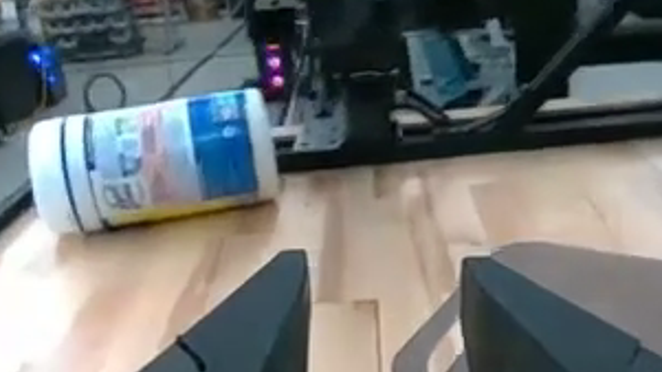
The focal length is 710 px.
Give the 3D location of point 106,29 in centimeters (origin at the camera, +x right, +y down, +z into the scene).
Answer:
(-116.6, -81.2, 364.8)

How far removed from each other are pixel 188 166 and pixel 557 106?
0.312m

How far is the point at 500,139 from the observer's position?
1.793ft

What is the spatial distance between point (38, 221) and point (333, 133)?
23.2cm

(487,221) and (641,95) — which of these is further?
(641,95)

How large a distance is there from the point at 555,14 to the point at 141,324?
50.1 centimetres

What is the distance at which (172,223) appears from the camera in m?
0.493

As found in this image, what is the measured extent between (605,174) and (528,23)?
0.270 m

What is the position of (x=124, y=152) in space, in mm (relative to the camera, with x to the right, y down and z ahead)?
(-139, -22, 475)

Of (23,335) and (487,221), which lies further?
(487,221)

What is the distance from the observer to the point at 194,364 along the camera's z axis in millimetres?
71

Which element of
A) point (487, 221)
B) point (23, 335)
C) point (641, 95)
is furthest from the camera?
point (641, 95)

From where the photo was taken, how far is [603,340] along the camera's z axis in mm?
77

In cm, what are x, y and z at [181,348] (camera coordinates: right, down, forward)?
(-1.6, 1.7, 7.5)

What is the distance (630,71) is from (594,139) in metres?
0.152

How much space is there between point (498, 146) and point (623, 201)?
11.8 centimetres

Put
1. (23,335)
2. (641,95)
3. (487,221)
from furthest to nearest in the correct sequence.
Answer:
(641,95), (487,221), (23,335)

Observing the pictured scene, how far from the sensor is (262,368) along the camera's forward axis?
0.232 feet

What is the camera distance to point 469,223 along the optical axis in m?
0.448

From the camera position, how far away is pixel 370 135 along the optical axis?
56.2 centimetres

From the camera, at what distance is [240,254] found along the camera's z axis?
0.447m

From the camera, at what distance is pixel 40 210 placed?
48.4 cm
